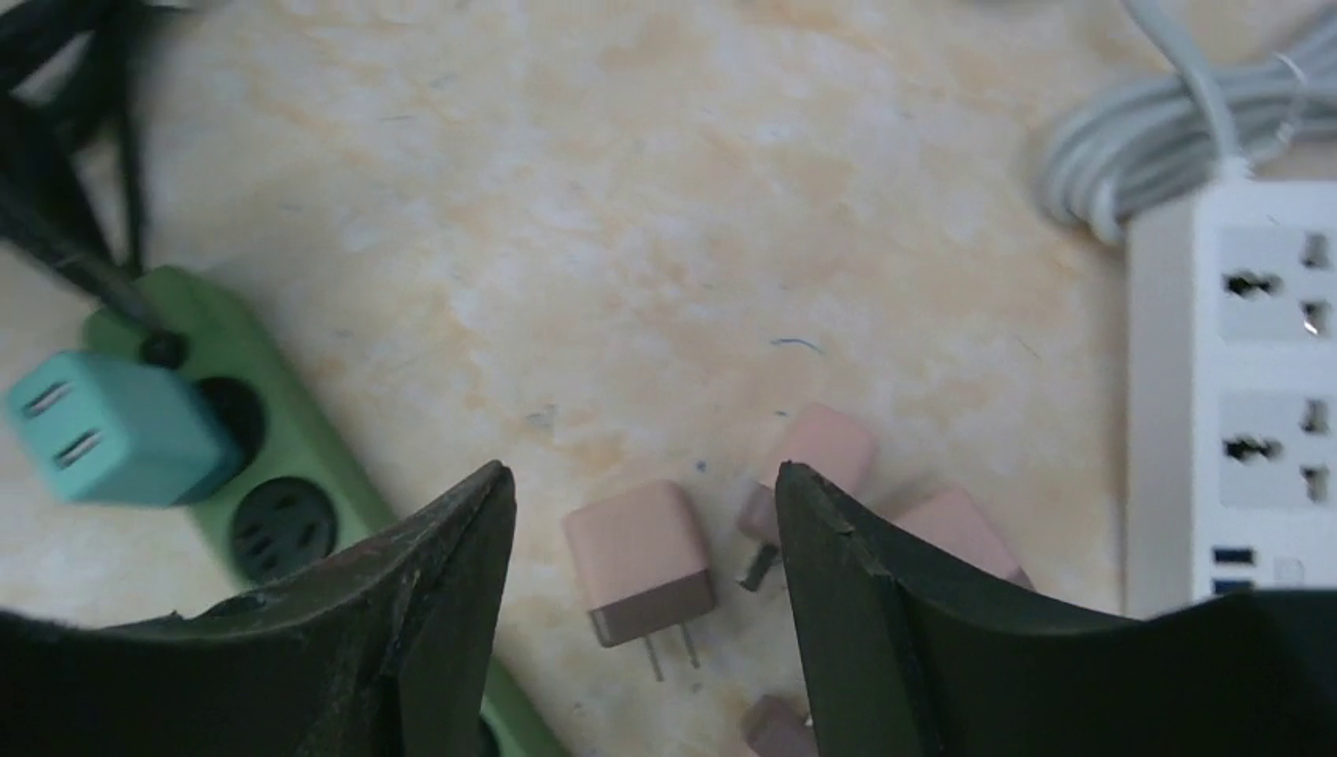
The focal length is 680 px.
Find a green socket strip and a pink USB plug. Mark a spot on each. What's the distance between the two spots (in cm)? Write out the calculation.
Green socket strip: pixel (317, 489), depth ~ 22.4 cm
Pink USB plug: pixel (633, 535), depth ~ 22.1 cm
Offset across the image ~ 10.5 cm
Depth offset = 22.4 - 22.1 = 0.3 cm
Straight-line distance = sqrt(offset across the image**2 + depth offset**2) = sqrt(10.5**2 + 0.3**2) = 10.5 cm
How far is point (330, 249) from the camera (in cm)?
27.5
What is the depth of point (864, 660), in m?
0.088
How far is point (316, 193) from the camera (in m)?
0.281
